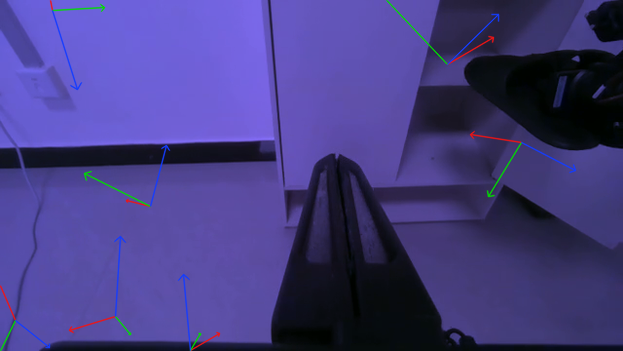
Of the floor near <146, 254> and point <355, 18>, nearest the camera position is point <355, 18>.
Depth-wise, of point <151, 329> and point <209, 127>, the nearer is point <151, 329>.
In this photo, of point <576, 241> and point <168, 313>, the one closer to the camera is point <168, 313>.
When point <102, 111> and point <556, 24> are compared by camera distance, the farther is point <102, 111>.
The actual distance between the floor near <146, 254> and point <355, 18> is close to 22.9 in.
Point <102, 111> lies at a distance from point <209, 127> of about 9.4 in.
